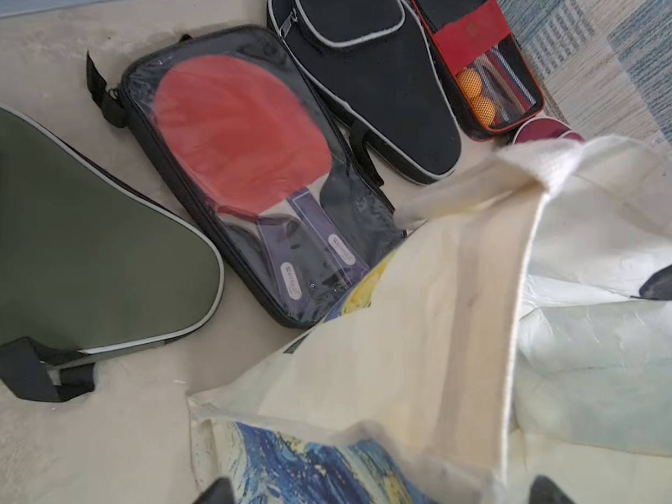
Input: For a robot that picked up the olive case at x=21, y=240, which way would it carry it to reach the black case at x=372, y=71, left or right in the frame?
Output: Right.
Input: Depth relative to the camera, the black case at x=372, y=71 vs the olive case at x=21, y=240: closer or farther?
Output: Farther.
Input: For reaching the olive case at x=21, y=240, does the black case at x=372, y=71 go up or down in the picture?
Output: Down.
